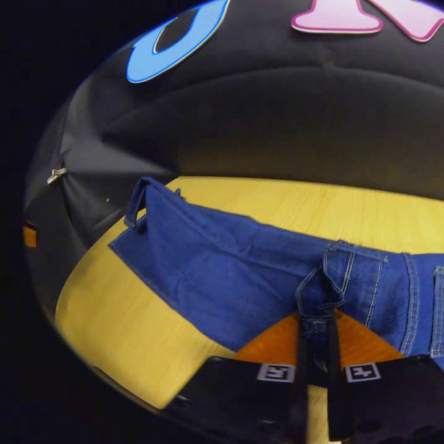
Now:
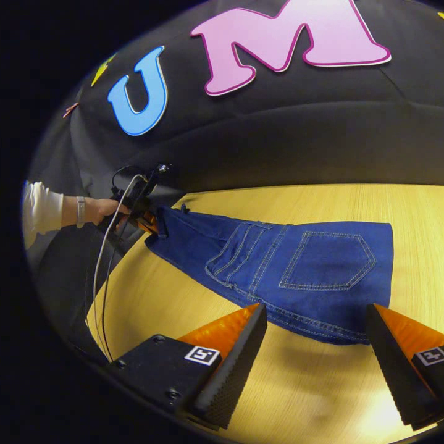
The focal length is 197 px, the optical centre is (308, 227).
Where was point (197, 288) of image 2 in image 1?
hidden
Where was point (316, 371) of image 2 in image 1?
out of view
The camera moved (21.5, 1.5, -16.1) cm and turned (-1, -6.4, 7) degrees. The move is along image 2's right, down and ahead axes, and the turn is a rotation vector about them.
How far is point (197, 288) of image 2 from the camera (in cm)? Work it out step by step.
Match in image 1: hidden, so can't triangulate
Depth ≈ 31.0 cm
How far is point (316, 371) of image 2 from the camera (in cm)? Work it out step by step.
Match in image 1: out of view, so can't triangulate
Depth ≈ 17.7 cm
